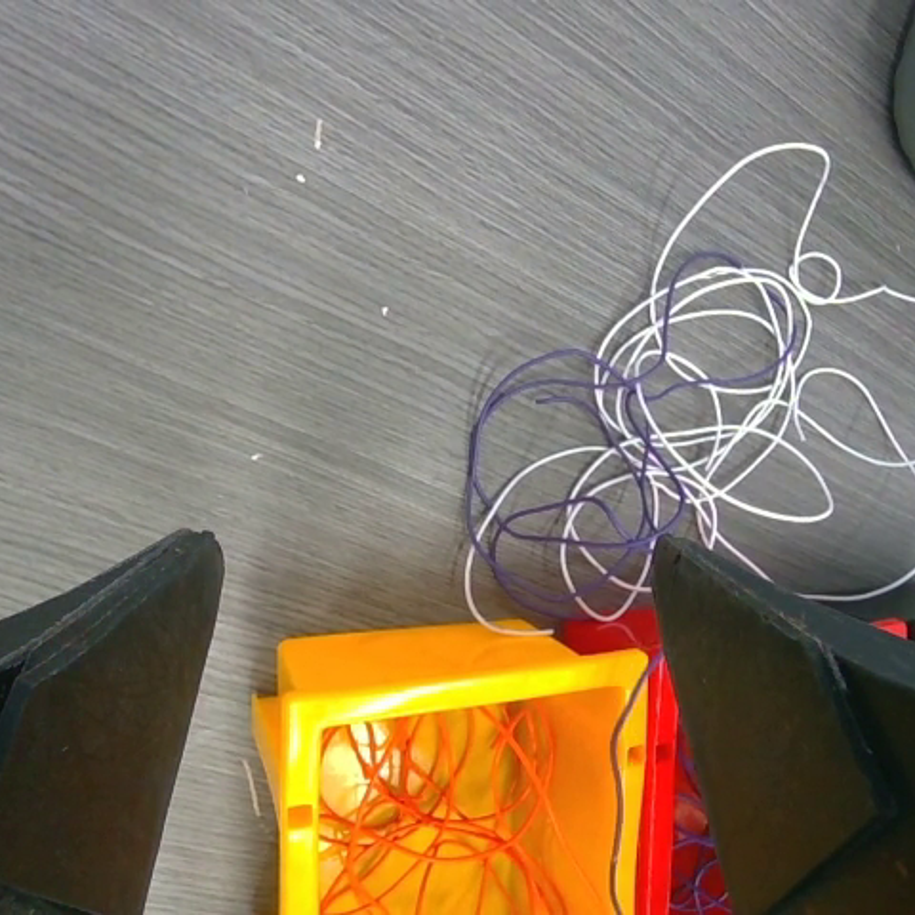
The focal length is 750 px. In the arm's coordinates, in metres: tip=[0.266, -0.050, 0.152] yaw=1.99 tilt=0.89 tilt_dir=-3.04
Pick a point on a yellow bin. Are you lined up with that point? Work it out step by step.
Yellow bin: at (435, 753)
Going straight down, the gripper lands at: (303, 496)
Offset right in the image ~ 0.051 m
Offset up in the image ~ -0.106 m
Image right, in the arm's axes = (cos(yaw), sin(yaw)) = (cos(1.99), sin(1.99)) = (-0.407, 0.913)
Image up, in the arm's axes = (-sin(yaw), cos(yaw)) = (-0.913, -0.407)
Move = offset right * image right + offset up * image up = 0.051 * (-0.407, 0.913) + (-0.106) * (-0.913, -0.407) = (0.076, 0.090) m
Goal = tip + move = (0.266, -0.050) + (0.076, 0.090) = (0.342, 0.040) m
Length of the move = sqrt(0.076**2 + 0.090**2) = 0.118 m
Lined up (within 0.02 m)? 0.118 >= 0.02, so no
